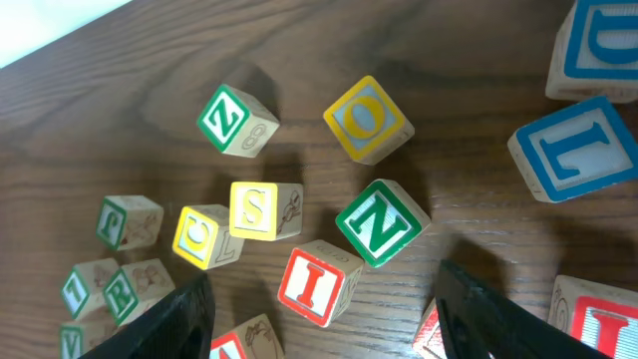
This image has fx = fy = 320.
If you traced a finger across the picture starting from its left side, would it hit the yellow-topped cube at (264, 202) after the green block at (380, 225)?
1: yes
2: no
2: no
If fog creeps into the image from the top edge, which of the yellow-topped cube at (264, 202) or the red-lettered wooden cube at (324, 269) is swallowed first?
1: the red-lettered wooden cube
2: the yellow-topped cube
2: the yellow-topped cube
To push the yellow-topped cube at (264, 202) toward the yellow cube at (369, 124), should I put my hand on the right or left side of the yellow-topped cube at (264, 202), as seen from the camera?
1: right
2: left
2: left
